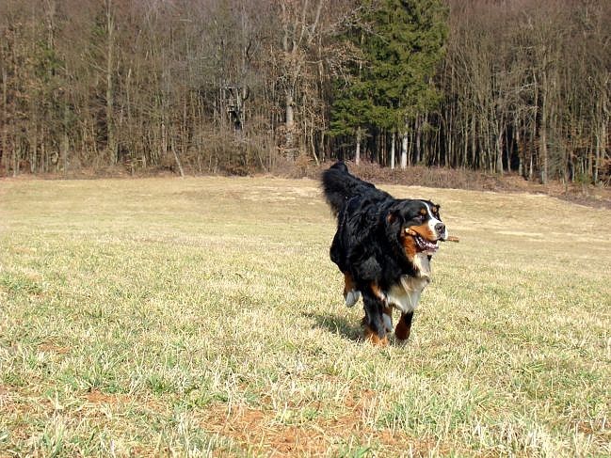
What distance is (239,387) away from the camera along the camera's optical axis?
3.31 m

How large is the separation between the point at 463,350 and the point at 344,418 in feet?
7.59

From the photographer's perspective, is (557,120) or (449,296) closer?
(449,296)

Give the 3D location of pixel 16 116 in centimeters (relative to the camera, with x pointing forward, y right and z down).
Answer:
(4133, -2151, -841)

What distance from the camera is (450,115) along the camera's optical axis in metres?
48.4

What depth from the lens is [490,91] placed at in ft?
143

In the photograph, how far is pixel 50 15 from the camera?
4323 centimetres

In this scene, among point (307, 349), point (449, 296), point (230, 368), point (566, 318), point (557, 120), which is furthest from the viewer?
point (557, 120)

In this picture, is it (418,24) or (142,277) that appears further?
(418,24)

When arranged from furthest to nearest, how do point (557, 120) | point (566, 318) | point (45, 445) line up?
point (557, 120)
point (566, 318)
point (45, 445)

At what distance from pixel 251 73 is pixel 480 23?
61.4 ft

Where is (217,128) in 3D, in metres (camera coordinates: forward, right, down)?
(44.40, -7.07, -8.05)

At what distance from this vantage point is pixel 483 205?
111ft

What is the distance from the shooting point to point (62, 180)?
1514 inches

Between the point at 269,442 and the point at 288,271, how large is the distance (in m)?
7.40

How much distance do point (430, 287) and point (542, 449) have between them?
693cm

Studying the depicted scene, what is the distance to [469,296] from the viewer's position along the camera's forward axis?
871cm

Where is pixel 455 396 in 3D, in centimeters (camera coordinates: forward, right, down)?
(343, 92, 103)

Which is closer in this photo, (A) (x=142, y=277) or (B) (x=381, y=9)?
(A) (x=142, y=277)

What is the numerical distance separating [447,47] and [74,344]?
47.1 m

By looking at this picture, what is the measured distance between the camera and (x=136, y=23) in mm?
44395

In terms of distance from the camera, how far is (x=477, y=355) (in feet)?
15.7

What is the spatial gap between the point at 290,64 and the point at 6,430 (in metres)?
42.7
